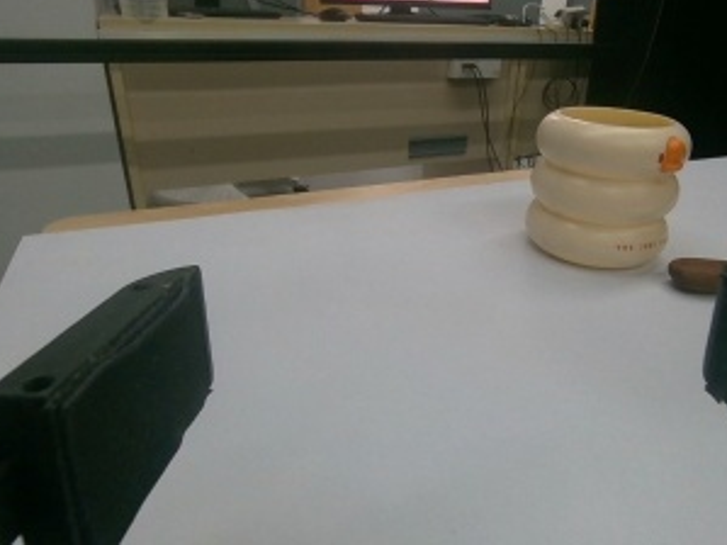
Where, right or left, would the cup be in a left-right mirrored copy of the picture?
left
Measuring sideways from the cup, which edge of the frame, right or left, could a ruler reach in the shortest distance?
right
